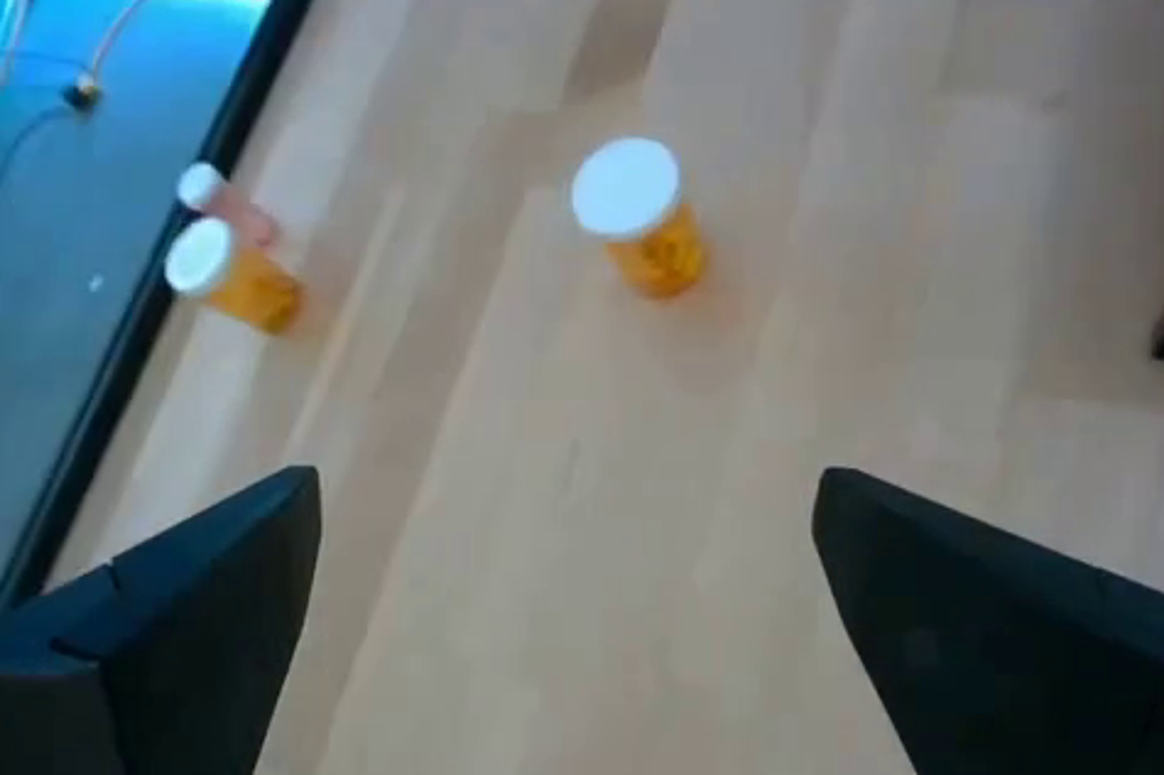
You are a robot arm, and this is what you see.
Tell me if the white cap seen at (628,175) would slide into a 2.7cm opening without touching the sides.
A) No
B) Yes

A

Please estimate how far the white cap seen at (628,175) lies from the small pinkish bottle seen at (204,190).
A) 15.3cm
B) 8.9cm
C) 26.3cm

C

The white cap seen at (628,175) is how far from the camera?
A) 32.3cm
B) 52.9cm

A

